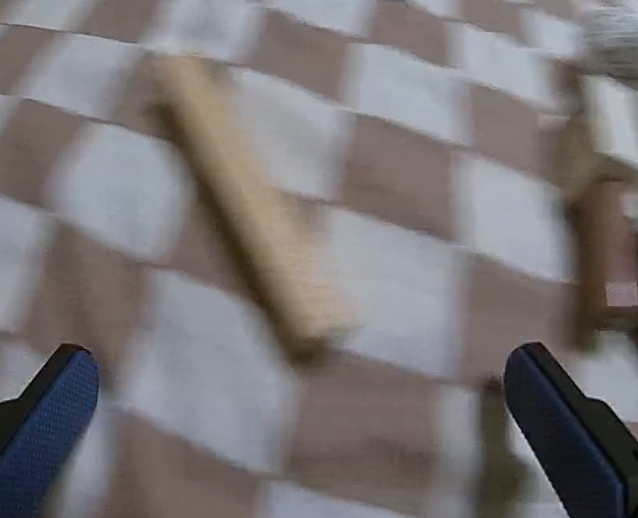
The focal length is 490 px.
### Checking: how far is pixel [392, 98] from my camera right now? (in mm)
160 mm

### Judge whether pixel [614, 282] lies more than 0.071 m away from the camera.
Yes

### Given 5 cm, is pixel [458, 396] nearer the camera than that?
No

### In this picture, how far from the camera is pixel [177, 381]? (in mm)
112 mm

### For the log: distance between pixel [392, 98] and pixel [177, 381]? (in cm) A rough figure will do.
11 cm

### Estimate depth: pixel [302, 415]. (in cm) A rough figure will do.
11 cm

